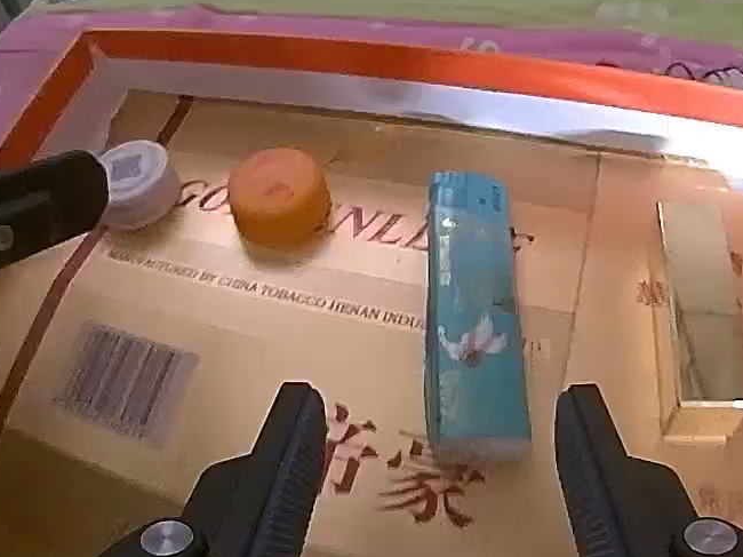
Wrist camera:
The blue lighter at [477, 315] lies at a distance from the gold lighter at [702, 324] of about 5.4 centimetres.
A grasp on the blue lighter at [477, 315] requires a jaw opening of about 2.3 centimetres.
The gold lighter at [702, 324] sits 15.6 centimetres from the camera.
